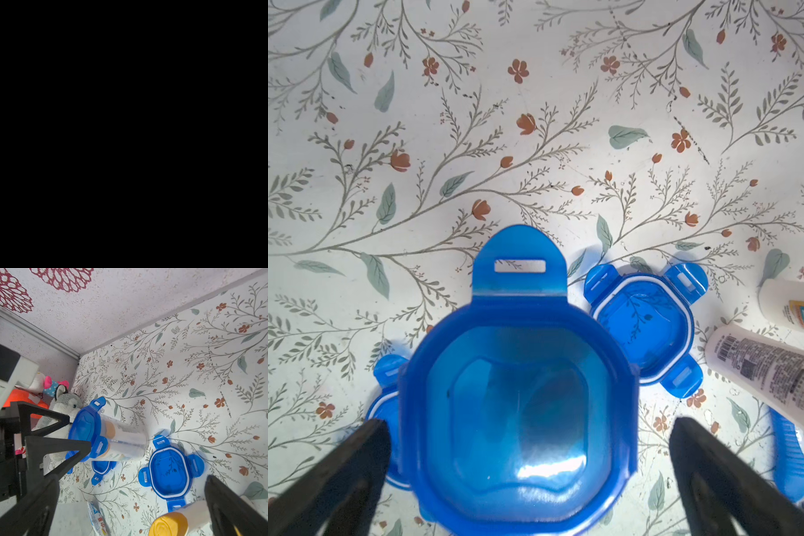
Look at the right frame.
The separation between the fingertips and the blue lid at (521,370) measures 0.020 m.
